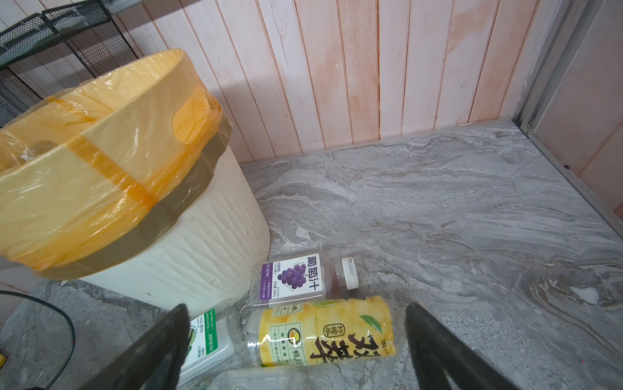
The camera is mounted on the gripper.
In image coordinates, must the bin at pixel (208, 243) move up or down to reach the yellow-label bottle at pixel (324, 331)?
down

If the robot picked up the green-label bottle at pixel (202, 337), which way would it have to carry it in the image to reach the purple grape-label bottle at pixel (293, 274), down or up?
up

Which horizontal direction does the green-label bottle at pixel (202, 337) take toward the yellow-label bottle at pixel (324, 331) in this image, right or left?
right

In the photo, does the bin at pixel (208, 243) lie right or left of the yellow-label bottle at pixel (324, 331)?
left

